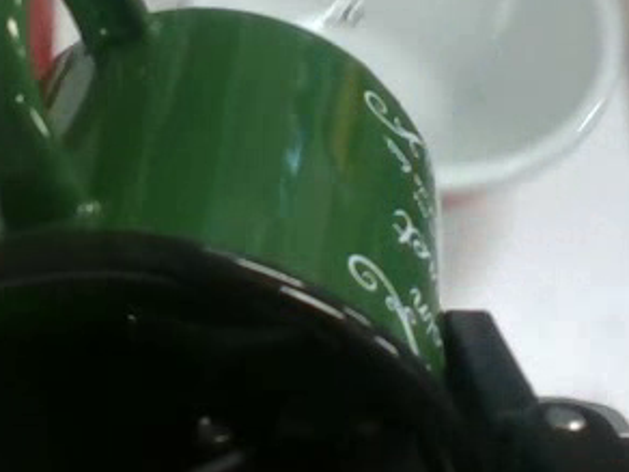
From the lens, the spot at (207, 220) is about 13.8 centimetres away.
Measured from the camera, the spot at (578, 9) is 46.4 centimetres away.
The spot at (164, 167) appears at a camera distance of 14.5 centimetres.
The distance from the spot at (524, 281) to the spot at (149, 93) is 32.7 centimetres.
Comparing the spot at (546, 345) and the spot at (149, 93), the more distant object is the spot at (546, 345).
When the spot at (220, 149) and the spot at (524, 281) are compared by distance to the camera, the closer is the spot at (220, 149).
